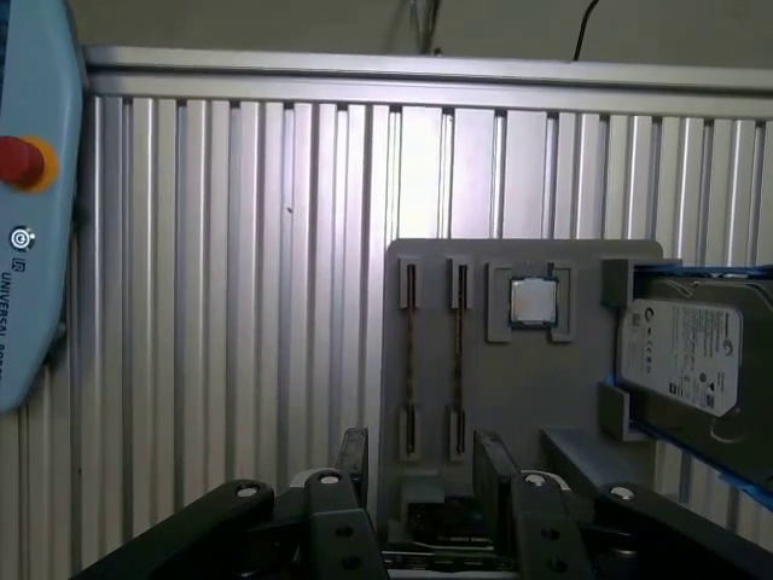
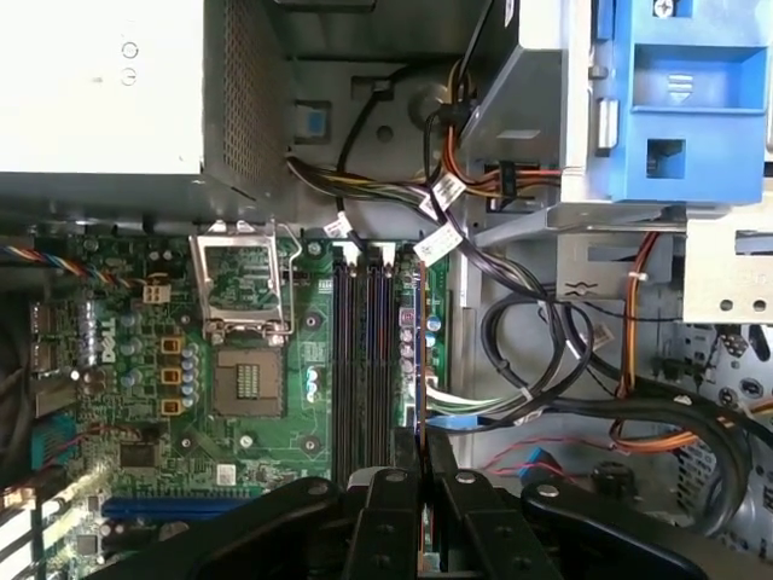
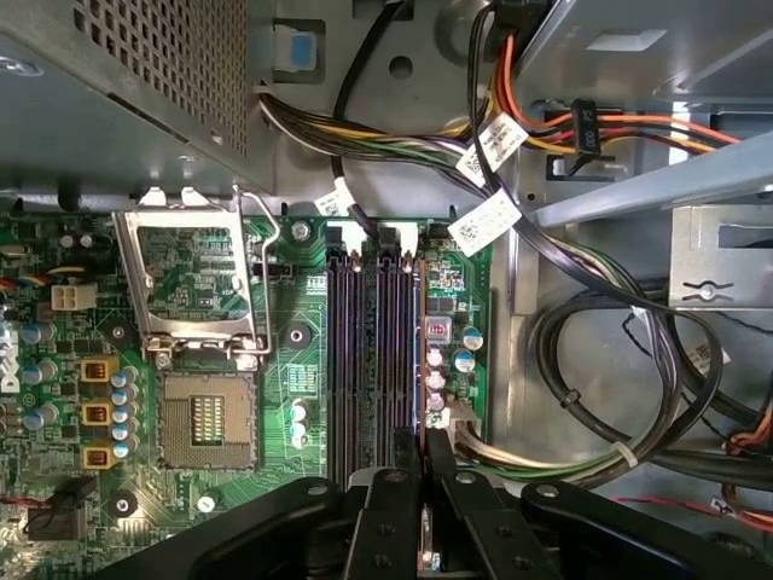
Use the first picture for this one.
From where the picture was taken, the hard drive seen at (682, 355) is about 0.278 metres away.
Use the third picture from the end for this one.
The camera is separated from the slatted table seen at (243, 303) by 0.359 metres.
